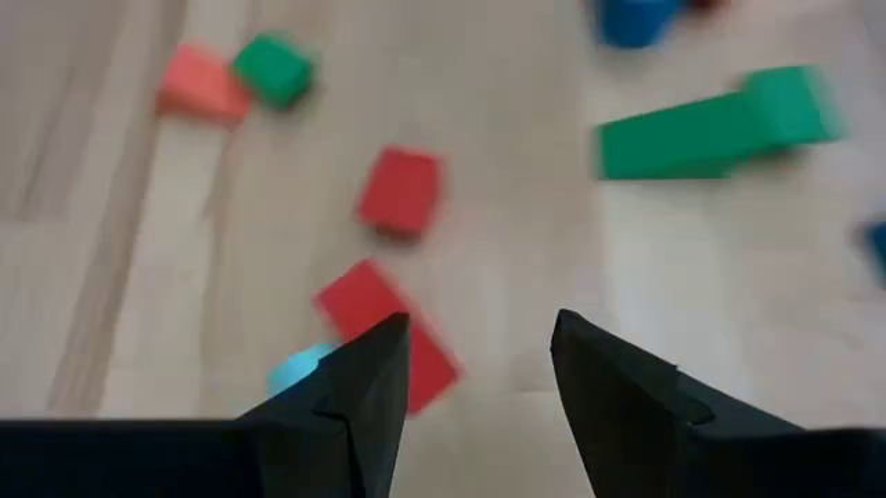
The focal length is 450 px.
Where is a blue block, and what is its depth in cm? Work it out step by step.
Location: (299, 361)
Endpoints: (267, 387), (332, 343)
Apparent size = √((332 − 267)² + (387 − 343)²) = 78 px
Actual size ≈ 3.2 cm
Distance = focal length × actual size / apparent size = 450 × 3.2 / 78 = 18.5 cm
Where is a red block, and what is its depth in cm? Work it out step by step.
Location: (398, 202)
Endpoints: (369, 179), (436, 202)
Apparent size = √((436 − 369)² + (202 − 179)²) = 71 px
Actual size ≈ 3.2 cm
Distance = focal length × actual size / apparent size = 450 × 3.2 / 71 = 20.3 cm
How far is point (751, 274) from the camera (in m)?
0.191
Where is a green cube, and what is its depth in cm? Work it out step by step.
Location: (272, 67)
Endpoints: (253, 91), (296, 47)
Apparent size = √((296 − 253)² + (91 − 47)²) = 62 px
Actual size ≈ 3.2 cm
Distance = focal length × actual size / apparent size = 450 × 3.2 / 62 = 23.2 cm
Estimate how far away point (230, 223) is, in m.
0.229
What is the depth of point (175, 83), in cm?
23.3
